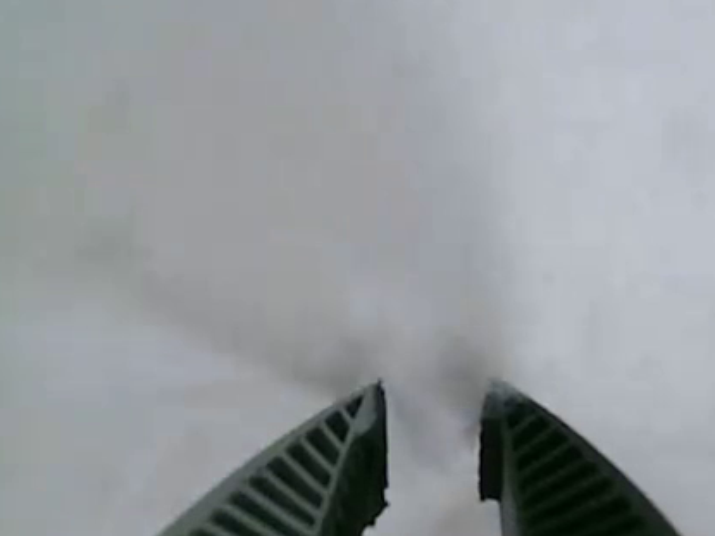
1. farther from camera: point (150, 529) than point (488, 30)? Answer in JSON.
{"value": true}
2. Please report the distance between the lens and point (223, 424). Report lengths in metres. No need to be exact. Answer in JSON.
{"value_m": 0.14}
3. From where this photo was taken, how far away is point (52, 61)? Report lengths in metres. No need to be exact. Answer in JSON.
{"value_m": 0.12}
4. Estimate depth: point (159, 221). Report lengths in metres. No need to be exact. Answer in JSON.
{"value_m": 0.13}
